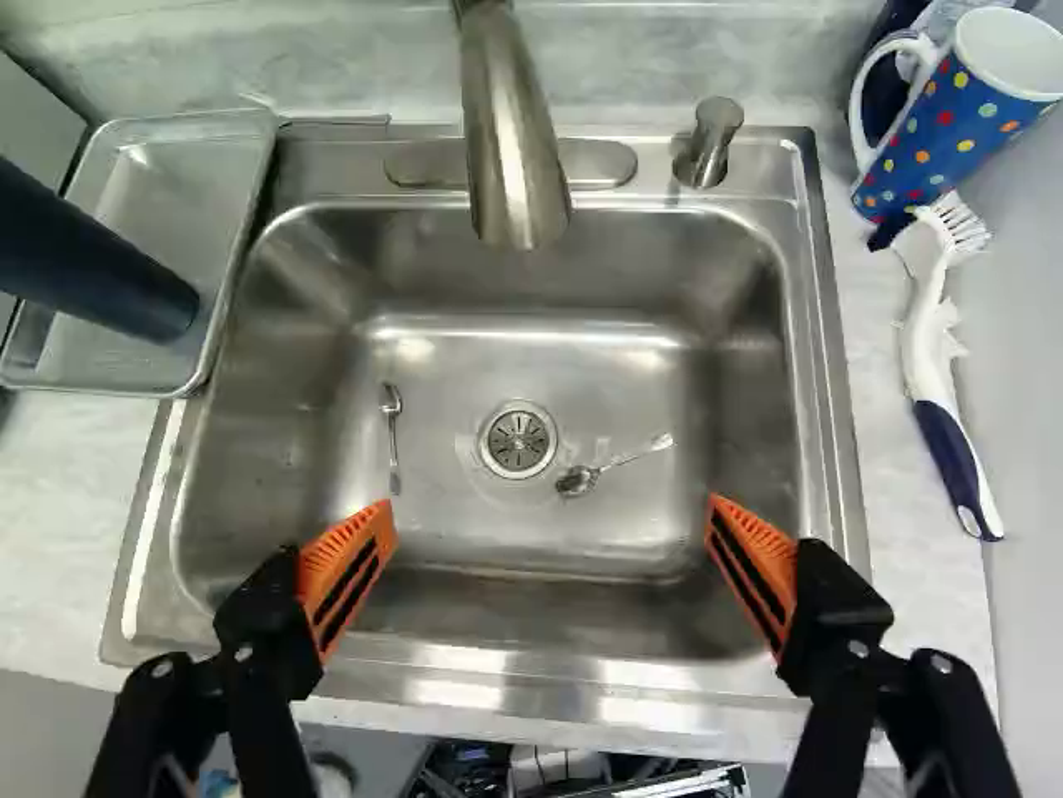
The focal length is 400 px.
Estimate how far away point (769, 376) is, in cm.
38.1
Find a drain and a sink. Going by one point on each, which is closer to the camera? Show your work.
Drain: at (517, 441), depth ~ 57.6 cm
Sink: at (274, 449), depth ~ 43.9 cm
Comparison: 43.9 < 57.6
Answer: sink
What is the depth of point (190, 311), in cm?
38.4
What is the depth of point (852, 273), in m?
0.366
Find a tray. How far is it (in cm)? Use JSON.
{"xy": [161, 153], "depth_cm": 44.2}
